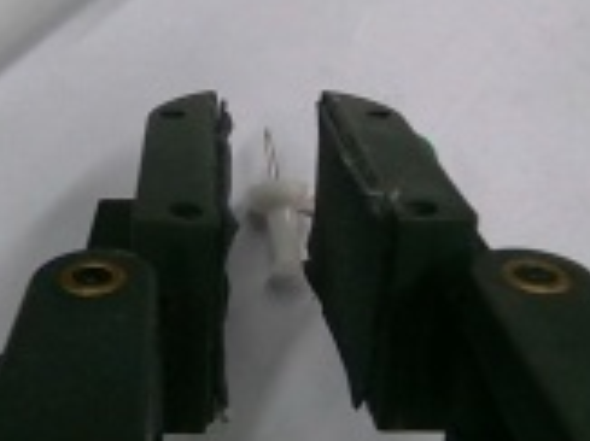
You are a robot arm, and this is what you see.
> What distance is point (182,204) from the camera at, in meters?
0.070 meters or so.
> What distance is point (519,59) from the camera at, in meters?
0.147 meters or so.
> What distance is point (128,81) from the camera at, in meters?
0.125 meters or so.
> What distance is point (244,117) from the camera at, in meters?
0.127 meters or so.
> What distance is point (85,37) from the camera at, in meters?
0.126 meters or so.
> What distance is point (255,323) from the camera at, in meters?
0.114 meters or so.
